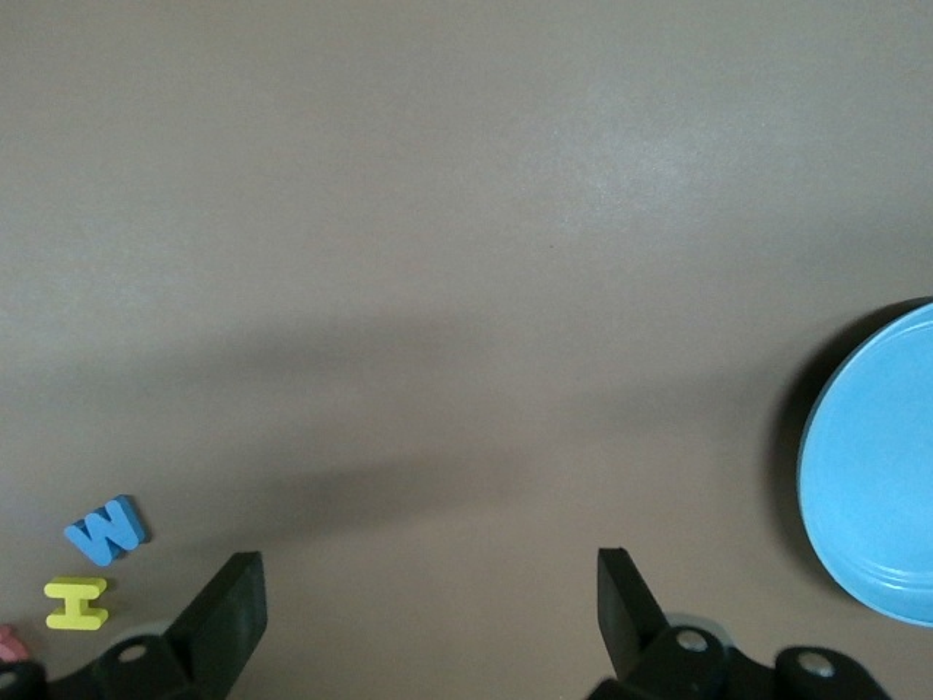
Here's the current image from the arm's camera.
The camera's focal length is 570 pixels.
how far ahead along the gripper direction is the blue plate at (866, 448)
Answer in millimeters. about 162 mm
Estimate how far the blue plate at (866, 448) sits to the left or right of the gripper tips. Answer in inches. right by 9.7 in
